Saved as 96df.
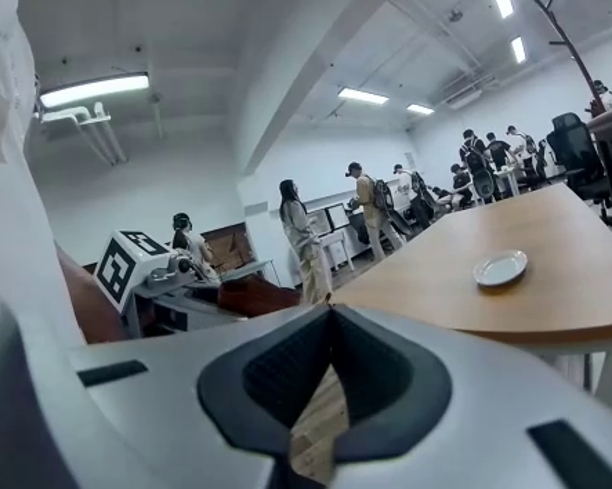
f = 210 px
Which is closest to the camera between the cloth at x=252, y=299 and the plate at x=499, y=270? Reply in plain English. In this photo, of the cloth at x=252, y=299 and the plate at x=499, y=270, the one closer to the camera is the cloth.
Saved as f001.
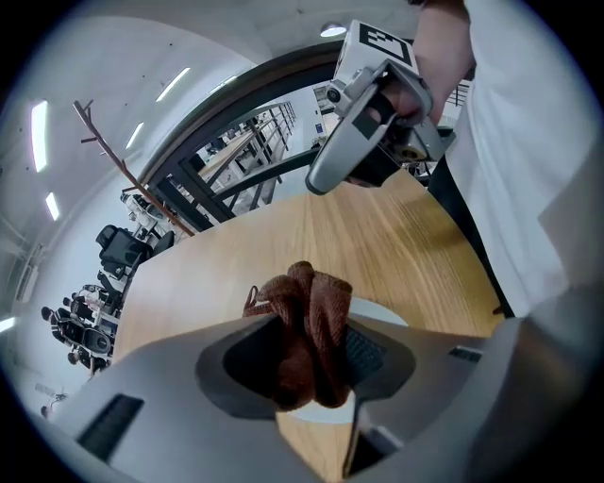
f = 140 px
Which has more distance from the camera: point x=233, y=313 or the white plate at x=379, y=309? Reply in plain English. In this photo, of the white plate at x=379, y=309 and point x=233, y=313, the more distant one is point x=233, y=313.
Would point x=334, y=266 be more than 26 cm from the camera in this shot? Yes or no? no
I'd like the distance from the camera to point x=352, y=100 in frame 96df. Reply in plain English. The photo places point x=352, y=100 in frame 96df at a depth of 323 cm.
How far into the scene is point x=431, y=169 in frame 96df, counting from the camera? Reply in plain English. The distance from the camera to point x=431, y=169 in frame 96df is 465 cm.
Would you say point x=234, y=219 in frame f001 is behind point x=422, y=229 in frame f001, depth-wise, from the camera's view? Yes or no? yes
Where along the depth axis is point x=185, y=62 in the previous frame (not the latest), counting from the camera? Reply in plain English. Measured from the camera, point x=185, y=62 in the previous frame (not the latest) is 164 cm away.
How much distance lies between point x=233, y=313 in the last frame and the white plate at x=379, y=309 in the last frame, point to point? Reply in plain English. As the crow flies, point x=233, y=313 in the last frame to the white plate at x=379, y=309 in the last frame is 21 cm.
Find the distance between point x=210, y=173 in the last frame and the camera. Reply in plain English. Point x=210, y=173 in the last frame has a depth from the camera of 89 cm.
